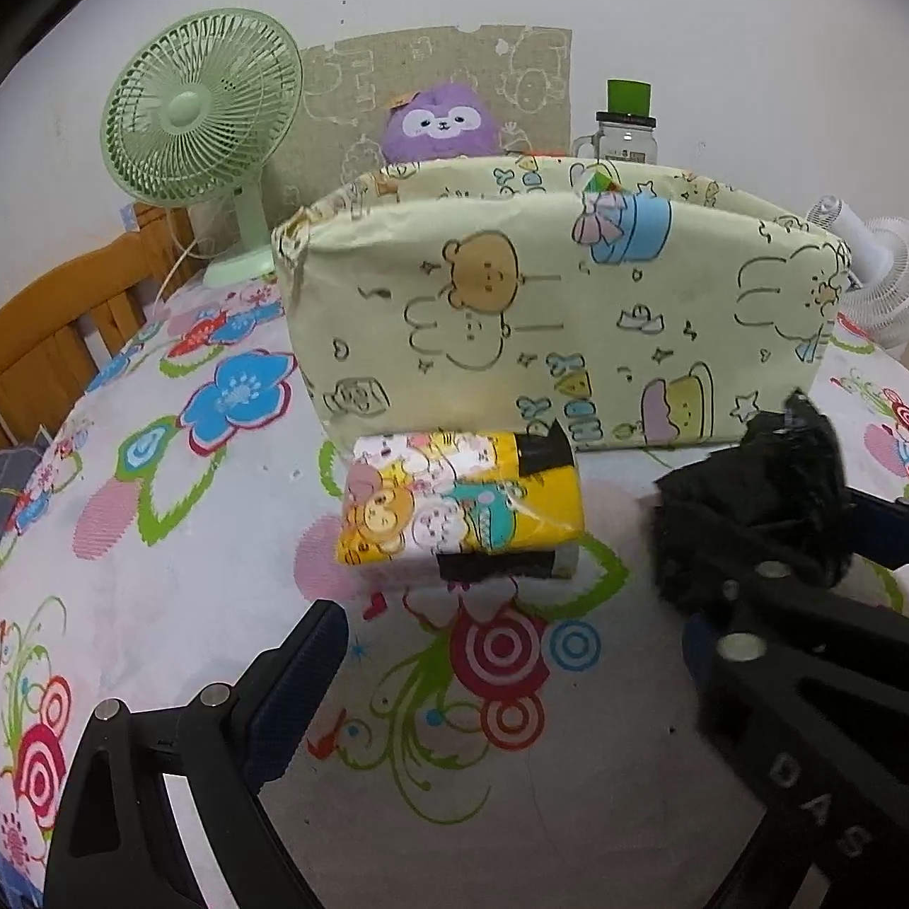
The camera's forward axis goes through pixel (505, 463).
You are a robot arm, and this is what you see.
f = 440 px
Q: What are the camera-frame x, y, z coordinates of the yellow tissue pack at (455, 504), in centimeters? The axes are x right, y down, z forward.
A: (-1.6, 0.6, 12.0)
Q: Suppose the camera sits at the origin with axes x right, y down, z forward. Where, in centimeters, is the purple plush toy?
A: (-7.7, -40.4, 35.7)
